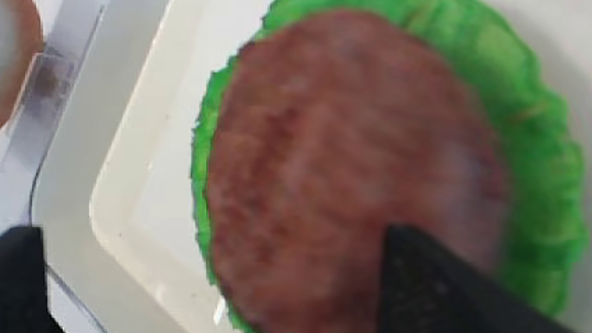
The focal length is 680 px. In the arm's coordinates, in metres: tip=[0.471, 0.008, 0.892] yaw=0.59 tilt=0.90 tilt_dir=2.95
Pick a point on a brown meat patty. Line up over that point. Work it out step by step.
Brown meat patty: pixel (350, 178)
Going straight down, the gripper lands at: (329, 270)
Offset right in the image ≈ 0.007 m
Offset up in the image ≈ 0.019 m
Image right, in the arm's axes = (cos(yaw), sin(yaw)) = (cos(0.59), sin(0.59)) = (0.831, 0.556)
Image up, in the arm's axes = (-sin(yaw), cos(yaw)) = (-0.556, 0.831)
Move = offset right * image right + offset up * image up = 0.007 * (0.831, 0.556) + 0.019 * (-0.556, 0.831) = (-0.005, 0.020) m
Goal = tip + move = (0.471, 0.008) + (-0.005, 0.020) = (0.466, 0.028) m
Distance to move = sqrt((-0.005)^2 + 0.020^2) = 0.021 m
Lined up before the move (within 0.02 m)? 0.021 >= 0.02, so no
